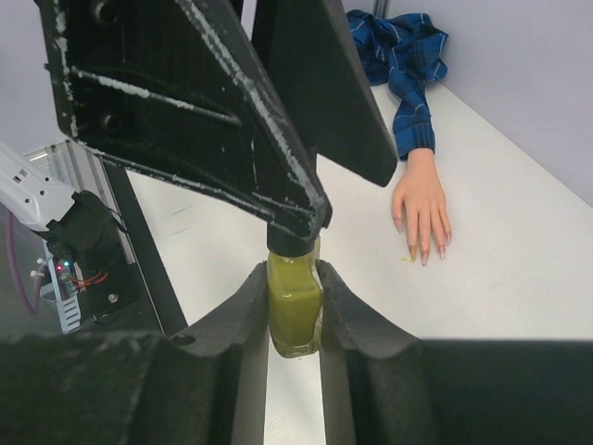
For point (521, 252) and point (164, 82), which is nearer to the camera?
point (164, 82)

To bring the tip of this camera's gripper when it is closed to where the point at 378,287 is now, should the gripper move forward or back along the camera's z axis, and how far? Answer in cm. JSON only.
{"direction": "forward", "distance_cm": 41.5}

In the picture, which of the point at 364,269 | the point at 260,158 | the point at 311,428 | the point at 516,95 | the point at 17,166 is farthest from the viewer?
the point at 516,95

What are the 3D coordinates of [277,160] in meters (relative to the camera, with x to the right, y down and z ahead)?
(-0.005, -0.017, 0.093)

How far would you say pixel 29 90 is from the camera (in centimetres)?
63.9

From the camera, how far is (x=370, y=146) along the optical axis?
13.7 centimetres

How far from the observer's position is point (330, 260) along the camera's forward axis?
23.24 inches

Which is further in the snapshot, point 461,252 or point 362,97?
point 461,252

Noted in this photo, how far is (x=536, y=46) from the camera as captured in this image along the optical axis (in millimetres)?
602

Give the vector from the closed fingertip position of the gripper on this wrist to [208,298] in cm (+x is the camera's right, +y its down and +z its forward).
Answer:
(-13.7, 9.3, 40.7)

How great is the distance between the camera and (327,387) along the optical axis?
3.80 inches

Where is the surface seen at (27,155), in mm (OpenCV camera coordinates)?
(-545, -144, 721)

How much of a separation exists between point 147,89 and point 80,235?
17.79 inches

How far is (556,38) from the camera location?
572mm

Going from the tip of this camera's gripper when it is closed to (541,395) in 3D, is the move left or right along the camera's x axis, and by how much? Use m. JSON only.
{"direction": "right", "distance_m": 0.023}

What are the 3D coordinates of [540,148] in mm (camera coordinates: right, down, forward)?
(455, -146, 670)

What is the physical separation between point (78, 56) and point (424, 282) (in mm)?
556

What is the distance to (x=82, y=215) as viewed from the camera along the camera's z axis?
480 mm

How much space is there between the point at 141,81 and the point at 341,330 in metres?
0.09

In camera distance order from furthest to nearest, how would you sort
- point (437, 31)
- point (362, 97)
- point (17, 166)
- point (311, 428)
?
1. point (437, 31)
2. point (311, 428)
3. point (17, 166)
4. point (362, 97)

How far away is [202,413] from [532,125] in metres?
0.79

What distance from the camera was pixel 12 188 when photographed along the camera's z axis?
16.20 inches

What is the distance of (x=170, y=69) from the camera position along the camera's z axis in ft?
0.32

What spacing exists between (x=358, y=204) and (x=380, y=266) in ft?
0.41

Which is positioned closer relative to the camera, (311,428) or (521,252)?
(311,428)

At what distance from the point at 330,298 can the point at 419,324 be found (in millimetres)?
482

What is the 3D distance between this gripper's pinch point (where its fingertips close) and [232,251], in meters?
0.46
